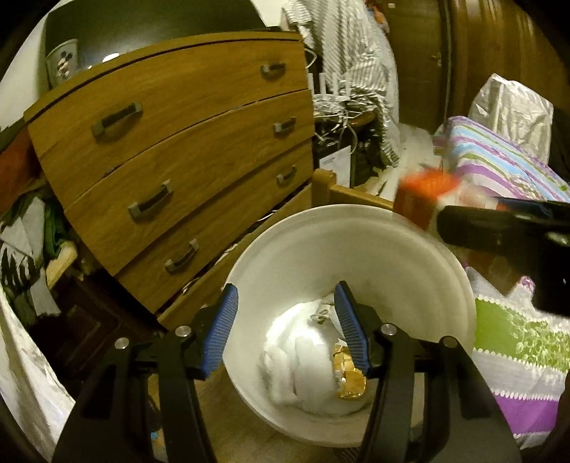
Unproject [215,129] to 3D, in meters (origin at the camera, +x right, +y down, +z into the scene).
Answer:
(-0.170, -0.253, 0.458)

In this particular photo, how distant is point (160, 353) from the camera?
0.202ft

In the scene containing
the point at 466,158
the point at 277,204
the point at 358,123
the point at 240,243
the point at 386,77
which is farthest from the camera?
the point at 386,77

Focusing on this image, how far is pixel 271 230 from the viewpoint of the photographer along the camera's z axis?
0.249 m

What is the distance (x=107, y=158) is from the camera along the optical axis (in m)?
0.283

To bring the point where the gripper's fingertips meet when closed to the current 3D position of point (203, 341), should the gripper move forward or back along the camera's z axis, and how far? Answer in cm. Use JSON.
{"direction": "back", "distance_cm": 5.7}

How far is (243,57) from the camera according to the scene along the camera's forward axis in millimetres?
411

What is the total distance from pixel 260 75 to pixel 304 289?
558 millimetres

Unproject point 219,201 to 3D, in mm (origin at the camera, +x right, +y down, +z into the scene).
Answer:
(-183, -93, 572)

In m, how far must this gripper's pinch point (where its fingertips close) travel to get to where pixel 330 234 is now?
0.170

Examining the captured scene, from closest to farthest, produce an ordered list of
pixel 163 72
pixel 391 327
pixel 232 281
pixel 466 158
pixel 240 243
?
1. pixel 391 327
2. pixel 232 281
3. pixel 163 72
4. pixel 466 158
5. pixel 240 243

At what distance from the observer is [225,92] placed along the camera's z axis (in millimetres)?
432

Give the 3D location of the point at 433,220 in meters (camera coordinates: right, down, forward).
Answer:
(0.076, -0.008, 0.096)

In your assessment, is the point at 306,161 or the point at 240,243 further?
the point at 306,161

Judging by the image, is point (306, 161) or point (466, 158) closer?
point (466, 158)

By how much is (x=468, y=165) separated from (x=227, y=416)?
0.890 m

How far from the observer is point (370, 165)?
1.226 metres

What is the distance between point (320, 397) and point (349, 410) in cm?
5.1

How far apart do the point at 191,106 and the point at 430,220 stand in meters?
0.487

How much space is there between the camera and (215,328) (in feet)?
0.272

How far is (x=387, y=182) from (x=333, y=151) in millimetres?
566

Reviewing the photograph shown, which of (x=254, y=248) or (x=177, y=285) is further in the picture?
(x=177, y=285)

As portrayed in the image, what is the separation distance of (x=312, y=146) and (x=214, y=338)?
2.854 ft

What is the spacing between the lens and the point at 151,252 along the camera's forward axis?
44.8cm

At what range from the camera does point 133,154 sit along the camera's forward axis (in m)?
0.326

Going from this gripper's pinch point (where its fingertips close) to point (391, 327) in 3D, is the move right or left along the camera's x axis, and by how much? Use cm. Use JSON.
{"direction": "right", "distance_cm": 4.3}

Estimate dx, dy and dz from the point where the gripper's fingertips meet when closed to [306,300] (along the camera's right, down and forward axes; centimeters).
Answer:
(3.1, 6.9, 20.9)
